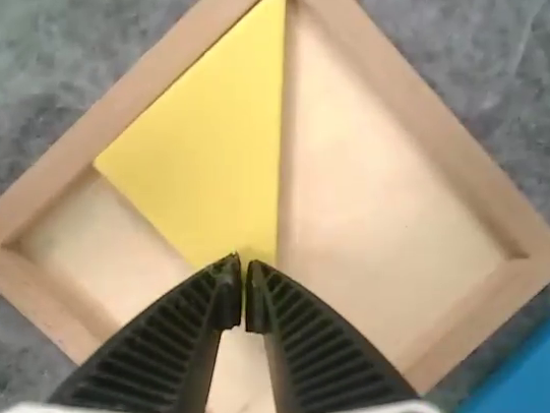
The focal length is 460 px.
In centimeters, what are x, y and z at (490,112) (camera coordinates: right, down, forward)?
(6.1, -2.7, 13.3)

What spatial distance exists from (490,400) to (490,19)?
10.9cm

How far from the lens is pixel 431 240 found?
0.441 feet

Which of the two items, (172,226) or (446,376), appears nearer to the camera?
(172,226)

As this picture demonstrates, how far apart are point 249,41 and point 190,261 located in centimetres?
6.1

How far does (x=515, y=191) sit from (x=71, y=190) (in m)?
0.12

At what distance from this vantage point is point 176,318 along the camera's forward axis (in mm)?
97

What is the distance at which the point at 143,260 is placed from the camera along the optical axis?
130 millimetres

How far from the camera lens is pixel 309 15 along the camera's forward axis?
12.5 centimetres

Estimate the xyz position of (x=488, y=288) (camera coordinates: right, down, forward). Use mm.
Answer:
(61, 24, 136)

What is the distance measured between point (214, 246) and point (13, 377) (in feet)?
0.23

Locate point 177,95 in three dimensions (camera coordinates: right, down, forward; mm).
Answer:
(-26, -30, 122)

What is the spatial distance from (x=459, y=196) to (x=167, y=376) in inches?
3.72

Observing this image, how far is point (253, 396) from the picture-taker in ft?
0.45

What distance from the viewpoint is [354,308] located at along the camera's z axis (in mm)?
136

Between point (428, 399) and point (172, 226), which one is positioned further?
point (428, 399)

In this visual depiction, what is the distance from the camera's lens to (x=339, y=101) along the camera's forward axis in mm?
129

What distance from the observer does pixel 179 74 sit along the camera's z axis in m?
0.12

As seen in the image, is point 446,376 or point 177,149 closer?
point 177,149

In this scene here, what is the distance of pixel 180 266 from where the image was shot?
5.11 inches
